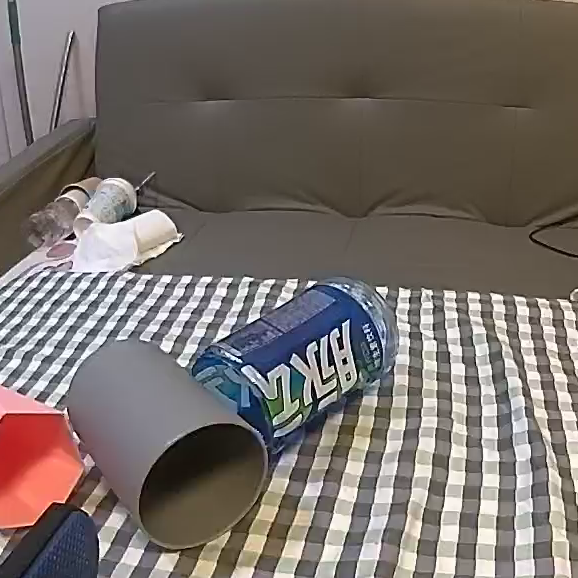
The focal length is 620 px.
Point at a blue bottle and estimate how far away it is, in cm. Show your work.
Location: (287, 368)
Opposite edges: (270, 312), (336, 405)
Apparent span = √((336 - 270)² + (405 - 312)²) = 114 px
True span ≈ 6.2 cm
Depth = focal length · true span / apparent span = 620 · 6.2 / 114 = 33.7 cm
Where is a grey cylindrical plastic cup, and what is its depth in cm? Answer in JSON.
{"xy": [187, 467], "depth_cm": 30.8}
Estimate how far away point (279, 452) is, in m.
0.337
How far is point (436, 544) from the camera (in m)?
0.285
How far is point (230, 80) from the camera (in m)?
1.135
